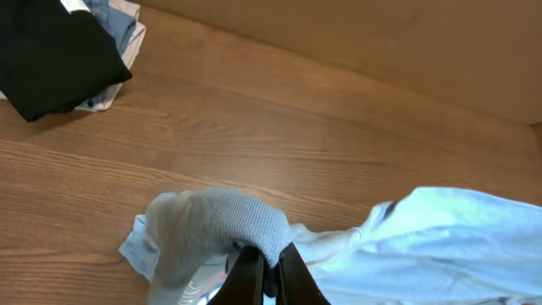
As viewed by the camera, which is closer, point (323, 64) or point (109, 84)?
point (109, 84)

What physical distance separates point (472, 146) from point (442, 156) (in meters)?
0.137

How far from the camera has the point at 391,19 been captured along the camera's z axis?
58.5cm

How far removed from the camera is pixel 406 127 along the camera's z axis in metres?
0.754

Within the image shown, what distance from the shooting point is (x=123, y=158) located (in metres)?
0.511

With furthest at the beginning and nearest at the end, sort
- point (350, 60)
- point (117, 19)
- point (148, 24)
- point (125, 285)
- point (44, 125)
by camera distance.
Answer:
1. point (350, 60)
2. point (148, 24)
3. point (117, 19)
4. point (44, 125)
5. point (125, 285)

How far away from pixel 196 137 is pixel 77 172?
8.50 inches

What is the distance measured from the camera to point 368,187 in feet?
2.150

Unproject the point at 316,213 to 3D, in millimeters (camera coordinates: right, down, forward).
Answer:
(96, 130, 594)

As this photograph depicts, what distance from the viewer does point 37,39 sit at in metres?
0.407

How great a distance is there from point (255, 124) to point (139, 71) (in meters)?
0.268

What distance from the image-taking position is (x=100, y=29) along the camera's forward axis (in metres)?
0.444

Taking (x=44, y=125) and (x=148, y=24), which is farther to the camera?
(x=148, y=24)

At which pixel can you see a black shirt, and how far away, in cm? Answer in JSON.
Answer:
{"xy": [51, 51], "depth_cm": 41.2}

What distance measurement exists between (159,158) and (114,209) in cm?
11.8

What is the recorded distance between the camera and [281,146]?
0.619m

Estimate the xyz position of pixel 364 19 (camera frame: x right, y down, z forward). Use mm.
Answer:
(202, -291, 596)

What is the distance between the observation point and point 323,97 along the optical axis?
700mm
